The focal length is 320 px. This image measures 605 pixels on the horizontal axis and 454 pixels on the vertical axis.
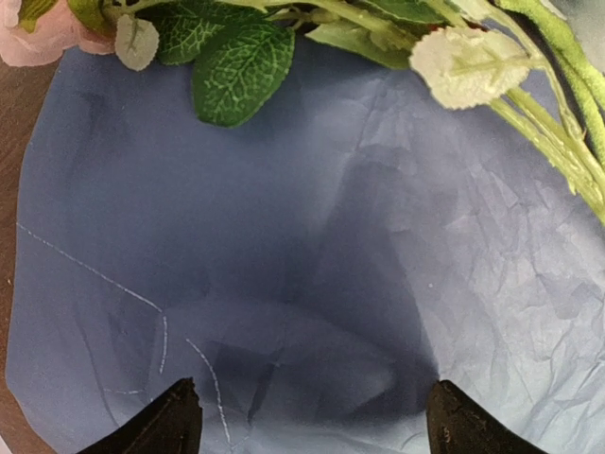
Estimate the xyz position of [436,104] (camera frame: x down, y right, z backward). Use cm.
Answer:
(-4.2, 4.0, -8.9)

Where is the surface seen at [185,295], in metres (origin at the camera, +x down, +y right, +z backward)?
(0.020, -0.043, -0.103)

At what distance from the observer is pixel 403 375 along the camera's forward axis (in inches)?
3.92

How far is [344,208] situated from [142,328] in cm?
8.6

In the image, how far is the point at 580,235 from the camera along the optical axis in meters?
0.088

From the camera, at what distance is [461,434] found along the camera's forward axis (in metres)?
0.069

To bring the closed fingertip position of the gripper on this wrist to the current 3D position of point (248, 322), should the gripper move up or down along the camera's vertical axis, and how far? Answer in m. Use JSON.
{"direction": "up", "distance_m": 0.025}

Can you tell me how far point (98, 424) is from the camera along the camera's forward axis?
11.4cm

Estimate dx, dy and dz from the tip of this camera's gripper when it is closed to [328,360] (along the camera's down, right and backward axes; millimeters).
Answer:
(-12, 5, -8)

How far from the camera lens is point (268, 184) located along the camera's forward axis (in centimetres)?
9.6

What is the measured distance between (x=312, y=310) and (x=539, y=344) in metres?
0.087

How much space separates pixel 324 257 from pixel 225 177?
40 millimetres

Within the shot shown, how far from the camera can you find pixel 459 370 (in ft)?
0.320

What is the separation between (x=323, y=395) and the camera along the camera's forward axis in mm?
103

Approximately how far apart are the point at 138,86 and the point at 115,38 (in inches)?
0.82

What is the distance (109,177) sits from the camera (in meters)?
0.101

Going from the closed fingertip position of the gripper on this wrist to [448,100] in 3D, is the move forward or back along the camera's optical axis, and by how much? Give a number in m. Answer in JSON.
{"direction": "back", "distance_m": 0.037}

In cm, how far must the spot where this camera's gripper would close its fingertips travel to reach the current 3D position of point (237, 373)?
2.9

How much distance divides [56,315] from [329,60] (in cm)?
15.4

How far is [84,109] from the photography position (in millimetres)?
99

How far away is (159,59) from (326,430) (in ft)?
0.481

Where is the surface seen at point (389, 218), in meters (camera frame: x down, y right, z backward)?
(-0.005, 0.024, -0.094)
